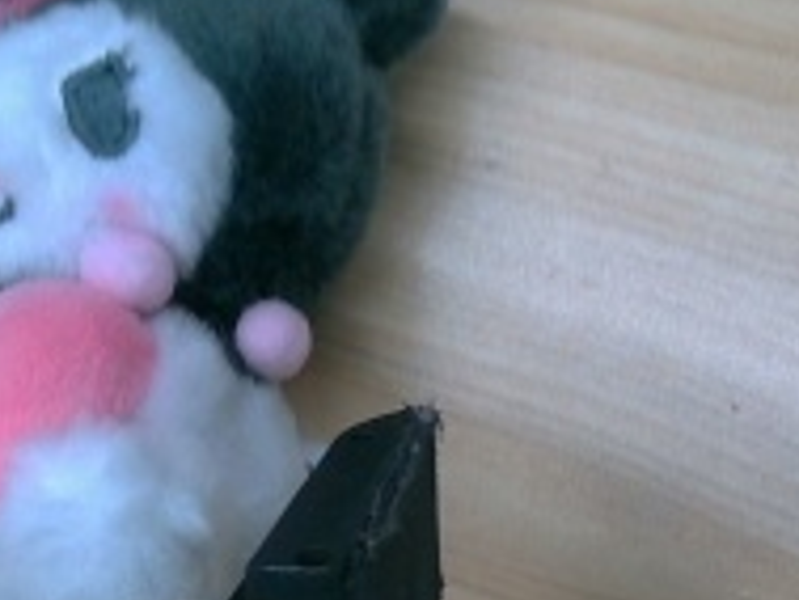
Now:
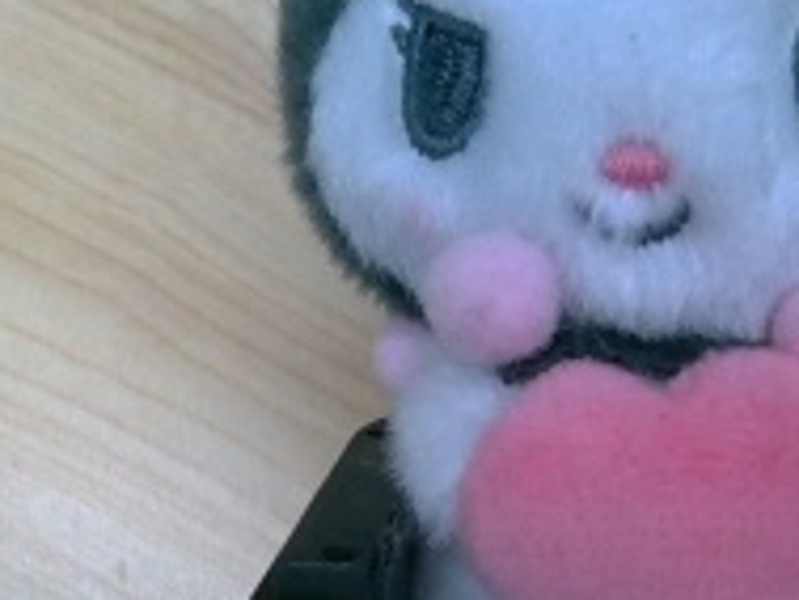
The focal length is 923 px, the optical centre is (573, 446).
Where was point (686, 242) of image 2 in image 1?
moved
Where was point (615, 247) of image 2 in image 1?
moved
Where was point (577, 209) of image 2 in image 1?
moved
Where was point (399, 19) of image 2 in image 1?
moved
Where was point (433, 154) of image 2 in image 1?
moved
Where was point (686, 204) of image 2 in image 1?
moved
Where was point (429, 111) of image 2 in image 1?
moved
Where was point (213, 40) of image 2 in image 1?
out of view
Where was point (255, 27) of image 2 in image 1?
out of view
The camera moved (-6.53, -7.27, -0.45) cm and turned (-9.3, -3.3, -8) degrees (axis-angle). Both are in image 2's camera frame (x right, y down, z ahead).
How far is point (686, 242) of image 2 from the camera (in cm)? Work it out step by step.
Same point in image 1: it moved, so can't triangulate
Depth by eye ≈ 5.9 cm
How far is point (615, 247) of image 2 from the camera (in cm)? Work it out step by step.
Same point in image 1: it moved, so can't triangulate
Depth by eye ≈ 5.9 cm
